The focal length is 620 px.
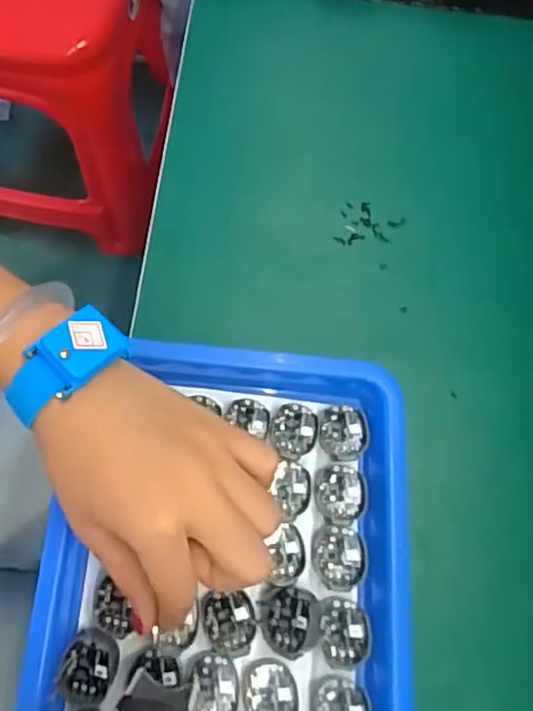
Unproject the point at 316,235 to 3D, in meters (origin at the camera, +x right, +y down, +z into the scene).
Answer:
(0.031, -0.078, 0.387)

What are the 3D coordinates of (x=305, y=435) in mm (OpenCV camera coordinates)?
(19, 39, 352)

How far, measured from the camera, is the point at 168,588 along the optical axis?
274 millimetres

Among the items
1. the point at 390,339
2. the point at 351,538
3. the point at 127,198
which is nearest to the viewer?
the point at 351,538

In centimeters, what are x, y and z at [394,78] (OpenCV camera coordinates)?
(9.0, -19.6, 41.6)

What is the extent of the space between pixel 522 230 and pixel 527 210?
0.70 inches

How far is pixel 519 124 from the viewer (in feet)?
1.44

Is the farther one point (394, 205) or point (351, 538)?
point (394, 205)

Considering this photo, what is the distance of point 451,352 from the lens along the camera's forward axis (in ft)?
1.25

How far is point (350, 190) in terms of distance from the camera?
39.3cm

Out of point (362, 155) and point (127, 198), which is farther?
point (127, 198)

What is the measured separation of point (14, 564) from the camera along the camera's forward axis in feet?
1.56

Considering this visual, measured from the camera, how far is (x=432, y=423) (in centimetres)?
37.2

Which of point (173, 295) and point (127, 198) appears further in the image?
point (127, 198)

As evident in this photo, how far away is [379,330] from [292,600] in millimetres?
152

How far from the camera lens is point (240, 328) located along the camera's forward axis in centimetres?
38.3

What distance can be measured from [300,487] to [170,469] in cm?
10.1

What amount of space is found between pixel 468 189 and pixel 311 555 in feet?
0.81

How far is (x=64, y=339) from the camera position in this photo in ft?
0.86

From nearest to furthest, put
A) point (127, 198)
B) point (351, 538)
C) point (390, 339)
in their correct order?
point (351, 538) < point (390, 339) < point (127, 198)

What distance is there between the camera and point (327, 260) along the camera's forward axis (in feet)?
1.26

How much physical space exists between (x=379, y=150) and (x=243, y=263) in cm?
11.8

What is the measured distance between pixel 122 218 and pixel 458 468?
744mm
